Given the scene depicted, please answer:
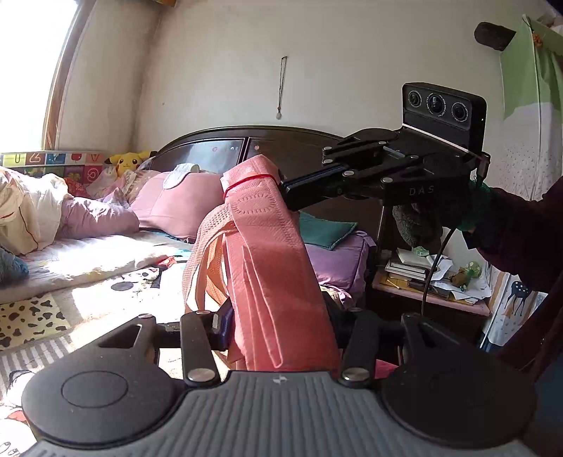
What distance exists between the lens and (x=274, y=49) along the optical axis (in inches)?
50.94

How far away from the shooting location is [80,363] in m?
0.051

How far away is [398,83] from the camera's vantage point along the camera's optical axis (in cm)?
104.6

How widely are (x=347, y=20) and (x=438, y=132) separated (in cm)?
143.3

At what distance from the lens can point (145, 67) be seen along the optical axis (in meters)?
1.778

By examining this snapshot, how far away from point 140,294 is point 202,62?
166.7 centimetres

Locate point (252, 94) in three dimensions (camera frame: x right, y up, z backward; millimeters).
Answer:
(-156, 830, -1408)

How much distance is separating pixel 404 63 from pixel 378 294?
1.107 m

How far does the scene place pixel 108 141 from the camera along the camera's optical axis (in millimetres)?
1718

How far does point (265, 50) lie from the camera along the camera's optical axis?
1.320 metres

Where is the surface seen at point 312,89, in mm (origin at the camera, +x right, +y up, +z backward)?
(181, 772, -1251)

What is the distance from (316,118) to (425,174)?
1250 mm

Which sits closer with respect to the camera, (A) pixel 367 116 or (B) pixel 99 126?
(A) pixel 367 116

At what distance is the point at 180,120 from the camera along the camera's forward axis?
167.5cm

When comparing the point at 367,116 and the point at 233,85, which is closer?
the point at 367,116

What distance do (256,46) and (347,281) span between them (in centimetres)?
147.0

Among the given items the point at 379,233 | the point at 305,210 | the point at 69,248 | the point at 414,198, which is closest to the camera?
the point at 414,198

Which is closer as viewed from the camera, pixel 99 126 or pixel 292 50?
pixel 292 50

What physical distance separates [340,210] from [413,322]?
108.5 cm

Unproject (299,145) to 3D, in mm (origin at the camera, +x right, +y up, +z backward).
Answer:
(100, 444, -1262)

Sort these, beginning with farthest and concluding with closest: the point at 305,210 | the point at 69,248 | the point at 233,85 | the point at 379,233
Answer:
the point at 233,85 → the point at 305,210 → the point at 379,233 → the point at 69,248

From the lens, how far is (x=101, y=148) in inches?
66.00

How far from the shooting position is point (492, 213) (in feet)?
0.655
